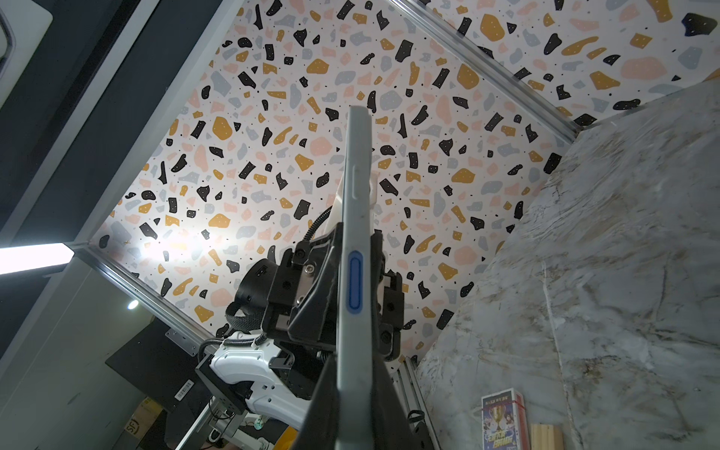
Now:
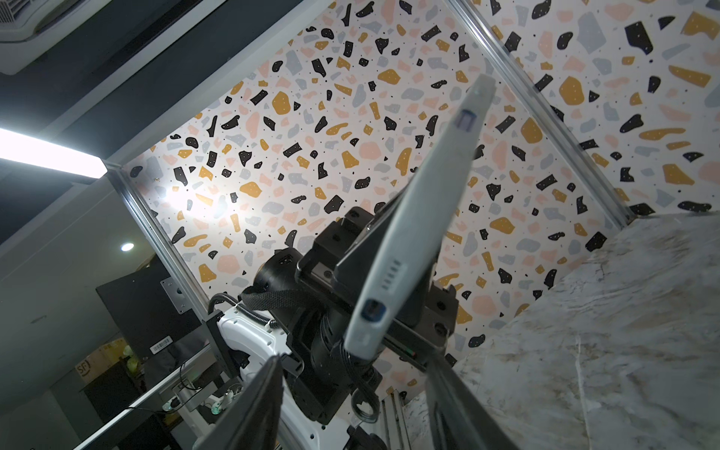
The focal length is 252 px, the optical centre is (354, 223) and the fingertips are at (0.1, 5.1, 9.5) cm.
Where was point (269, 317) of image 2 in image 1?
[253, 336]
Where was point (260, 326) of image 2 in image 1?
[247, 348]
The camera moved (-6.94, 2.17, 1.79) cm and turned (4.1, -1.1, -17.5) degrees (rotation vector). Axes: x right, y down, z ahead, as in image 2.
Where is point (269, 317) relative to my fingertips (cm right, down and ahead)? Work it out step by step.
In image 1: (253, 336)
Lens distortion: small
With the camera's turn undone = (253, 336) rotated by (-4.1, 1.1, 17.5) degrees = (223, 321)
Shift in x = 223 - 269 = -46 px
Pixels from centre = 223 - 354 = -131 px
Depth = (focal length · move right - pixels from centre · move ahead) / shift = (252 · (-6.94) - (-131) · 1.79) / (-46) = (-1748.88 - (-234.49)) / (-46) = -1514.39 / (-46) = 32.9 cm
Right of the camera ≈ -11.2 cm
Down from the camera ≈ 11.4 cm
From the fingertips = (right, down, depth) - fingertips = (-11.2, 11.4, 32.9) - (0.1, 5.1, 9.5) = (-11.3, 6.3, 23.4) cm
Would the fingertips close on that exact spot? no
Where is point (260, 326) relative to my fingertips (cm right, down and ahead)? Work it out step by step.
In image 1: (247, 348)
Lens distortion: small
With the camera's turn undone = (247, 348) rotated by (-4.1, 1.1, 17.5) degrees = (213, 331)
Shift in x = 213 - 260 = -47 px
Pixels from centre = 213 - 354 = -141 px
Depth = (focal length · move right - pixels from centre · move ahead) / shift = (252 · (-6.94) - (-141) · 1.79) / (-47) = (-1748.88 - (-252.39)) / (-47) = -1496.49 / (-47) = 31.8 cm
Right of the camera ≈ -11.9 cm
Down from the camera ≈ 12.2 cm
From the fingertips = (right, down, depth) - fingertips = (-11.9, 12.2, 31.8) - (0.1, 5.1, 9.5) = (-12.0, 7.1, 22.3) cm
Would the fingertips close on that exact spot? no
